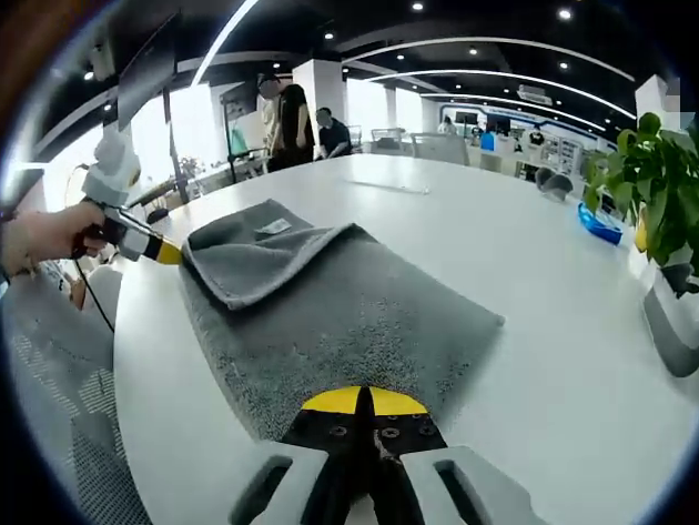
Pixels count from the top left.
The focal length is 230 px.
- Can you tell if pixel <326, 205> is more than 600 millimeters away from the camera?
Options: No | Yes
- No
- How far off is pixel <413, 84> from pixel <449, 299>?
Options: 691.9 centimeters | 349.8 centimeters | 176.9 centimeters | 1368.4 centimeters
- 691.9 centimeters
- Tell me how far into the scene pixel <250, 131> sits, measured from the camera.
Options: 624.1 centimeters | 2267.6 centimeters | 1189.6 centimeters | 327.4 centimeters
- 327.4 centimeters
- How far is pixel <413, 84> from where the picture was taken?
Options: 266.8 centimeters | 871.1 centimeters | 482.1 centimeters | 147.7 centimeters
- 482.1 centimeters
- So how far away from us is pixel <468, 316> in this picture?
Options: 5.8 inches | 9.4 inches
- 5.8 inches
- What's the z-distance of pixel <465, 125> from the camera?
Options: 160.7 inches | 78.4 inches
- 160.7 inches
